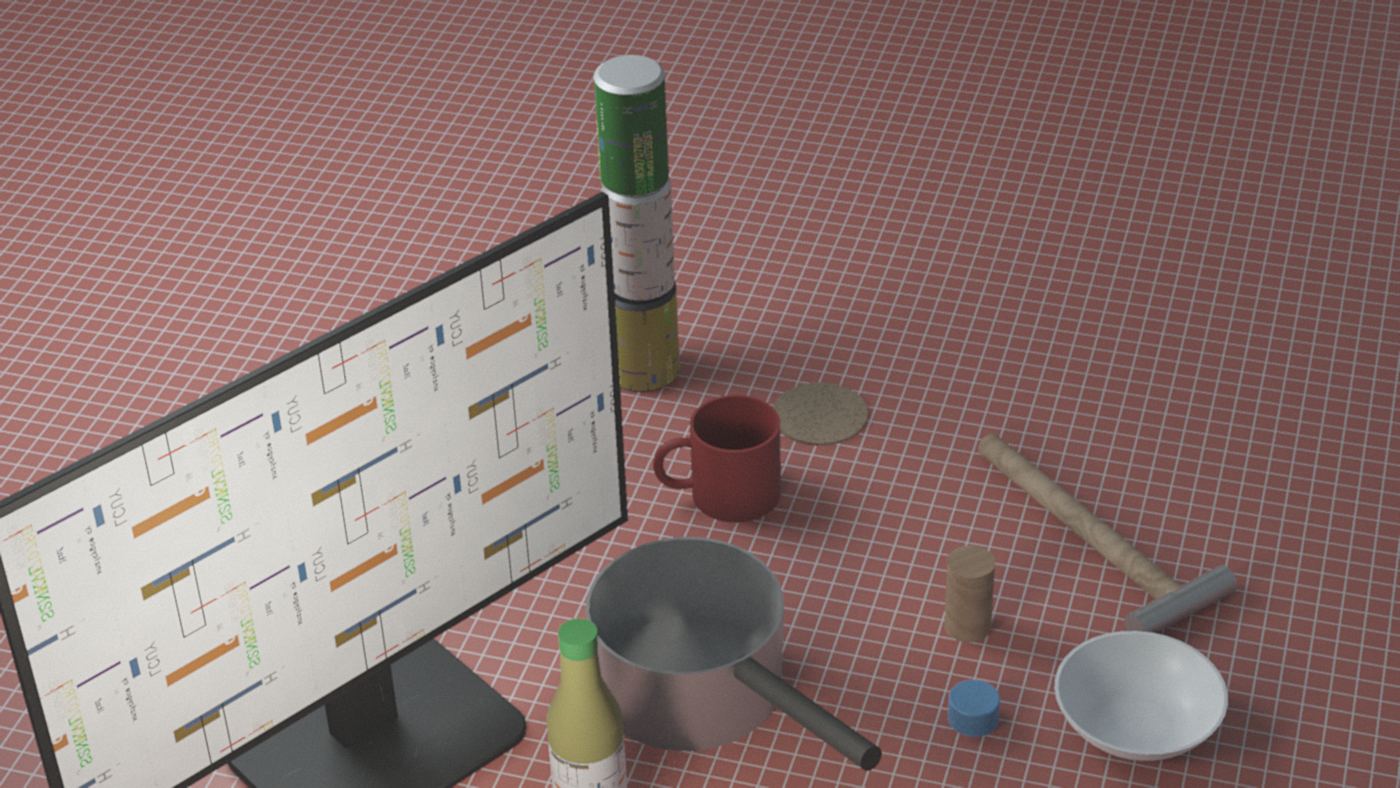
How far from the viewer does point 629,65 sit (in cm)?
232.8

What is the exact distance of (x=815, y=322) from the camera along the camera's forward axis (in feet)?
8.52

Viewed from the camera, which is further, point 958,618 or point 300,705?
point 958,618

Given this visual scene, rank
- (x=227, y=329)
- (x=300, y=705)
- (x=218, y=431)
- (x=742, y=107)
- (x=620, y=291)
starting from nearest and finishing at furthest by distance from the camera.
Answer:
(x=218, y=431) → (x=300, y=705) → (x=620, y=291) → (x=227, y=329) → (x=742, y=107)

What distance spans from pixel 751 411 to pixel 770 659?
1.084 feet

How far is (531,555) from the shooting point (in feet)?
7.10

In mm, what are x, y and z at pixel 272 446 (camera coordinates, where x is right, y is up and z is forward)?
(-323, -40, 1886)

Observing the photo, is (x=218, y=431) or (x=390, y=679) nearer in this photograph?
(x=218, y=431)

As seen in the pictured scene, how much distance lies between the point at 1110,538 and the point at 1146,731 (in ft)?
0.73

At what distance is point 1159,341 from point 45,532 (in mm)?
1230

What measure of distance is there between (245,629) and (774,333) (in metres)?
0.80

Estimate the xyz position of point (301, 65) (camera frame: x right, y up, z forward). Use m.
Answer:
(-0.483, 0.398, 3.024)

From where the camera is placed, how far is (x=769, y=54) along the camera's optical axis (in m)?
3.02

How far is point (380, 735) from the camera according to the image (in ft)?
7.03

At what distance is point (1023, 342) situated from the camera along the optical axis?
2561mm

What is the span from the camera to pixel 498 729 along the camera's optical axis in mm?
2143

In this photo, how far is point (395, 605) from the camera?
2.07 meters
